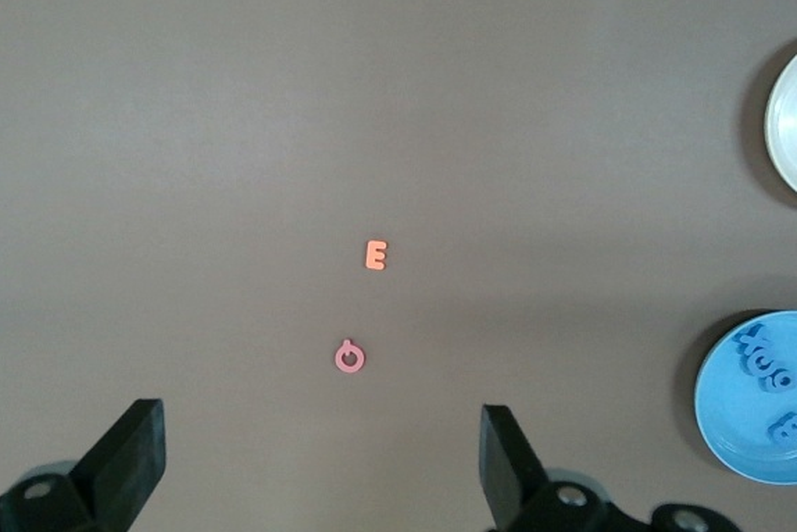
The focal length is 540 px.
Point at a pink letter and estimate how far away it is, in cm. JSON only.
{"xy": [349, 356], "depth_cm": 62.2}
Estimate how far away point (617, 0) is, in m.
0.58
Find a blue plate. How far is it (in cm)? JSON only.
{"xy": [729, 422], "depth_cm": 61.2}
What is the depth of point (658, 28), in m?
0.58
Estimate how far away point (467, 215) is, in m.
0.60
